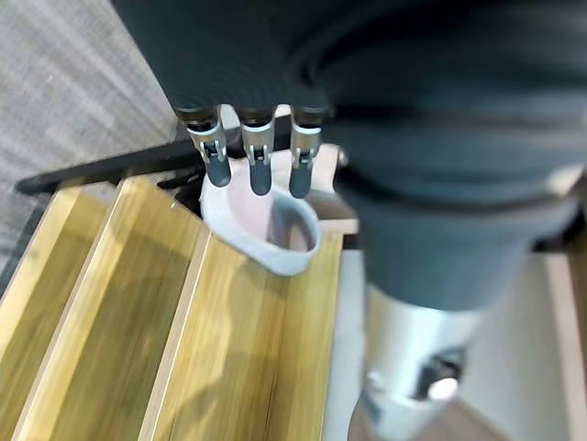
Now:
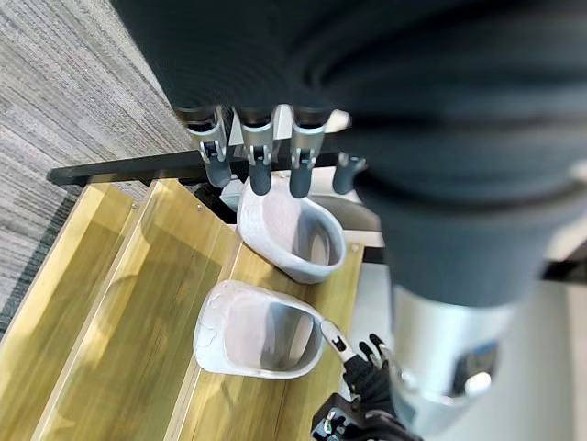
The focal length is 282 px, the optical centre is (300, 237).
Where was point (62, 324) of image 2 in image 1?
[39, 337]
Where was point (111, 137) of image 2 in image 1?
[81, 144]
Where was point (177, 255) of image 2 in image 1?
[153, 256]
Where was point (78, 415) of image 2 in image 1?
[57, 422]
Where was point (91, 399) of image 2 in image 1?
[70, 407]
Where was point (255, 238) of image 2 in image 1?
[225, 225]
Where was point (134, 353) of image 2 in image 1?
[113, 357]
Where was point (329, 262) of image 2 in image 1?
[306, 248]
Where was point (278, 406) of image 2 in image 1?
[266, 399]
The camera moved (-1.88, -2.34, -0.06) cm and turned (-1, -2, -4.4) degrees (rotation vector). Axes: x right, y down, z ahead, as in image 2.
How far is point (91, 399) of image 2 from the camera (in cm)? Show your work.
Match in image 1: (70, 407)
Lens distortion: small
With the camera's turn undone = (70, 407) rotated by (1, 2, 4.4) degrees = (76, 379)
Shift in y = 379 - 399 = -20 px
Pixels from centre = 379 - 237 = 142 px
Depth = (focal length * move down - pixels from centre * move ahead) / shift = (282 * (-2.34) - 142 * (-0.06)) / (-20) = (-659.88 - (-8.52)) / (-20) = -651.36 / (-20) = 32.6 cm
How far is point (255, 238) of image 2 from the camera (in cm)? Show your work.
Match in image 1: (225, 225)
Lens distortion: small
With the camera's turn undone = (225, 225) rotated by (1, 2, 4.4) degrees = (237, 215)
Shift in y = 215 - 238 = -23 px
Pixels from centre = 215 - 237 = -22 px
Depth = (focal length * move down - pixels from centre * move ahead) / shift = (282 * (-2.34) - (-22) * (-0.06)) / (-23) = (-659.88 - 1.32) / (-23) = -661.2 / (-23) = 28.7 cm
